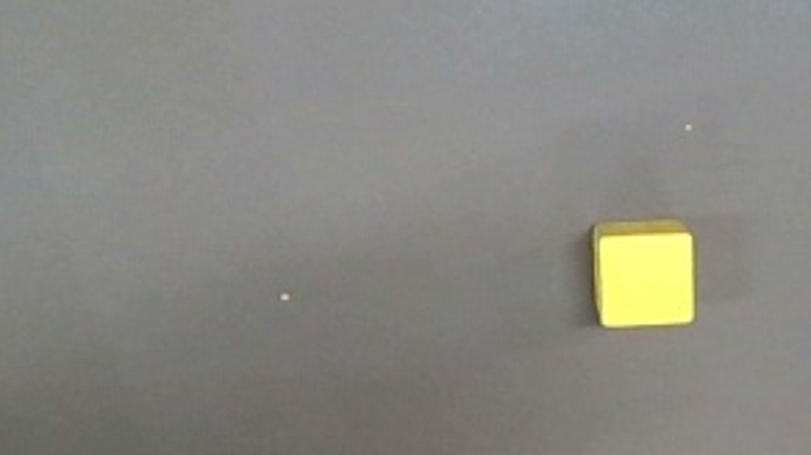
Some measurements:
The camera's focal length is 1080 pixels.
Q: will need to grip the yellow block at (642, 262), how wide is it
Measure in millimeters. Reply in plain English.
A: Measured across, the yellow block at (642, 262) comes to 51mm.
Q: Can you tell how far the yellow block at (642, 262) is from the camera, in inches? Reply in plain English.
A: The yellow block at (642, 262) is at a depth of 22.3in.
